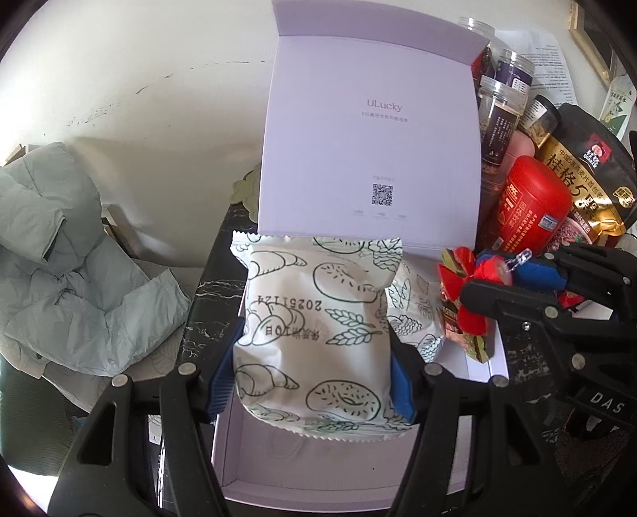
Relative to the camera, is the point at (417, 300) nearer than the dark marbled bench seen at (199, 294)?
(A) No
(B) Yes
B
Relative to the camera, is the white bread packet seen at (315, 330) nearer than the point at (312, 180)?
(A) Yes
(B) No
A
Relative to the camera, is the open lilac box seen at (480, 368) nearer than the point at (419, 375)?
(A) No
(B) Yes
A
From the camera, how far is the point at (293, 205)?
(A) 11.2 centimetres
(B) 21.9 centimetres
B
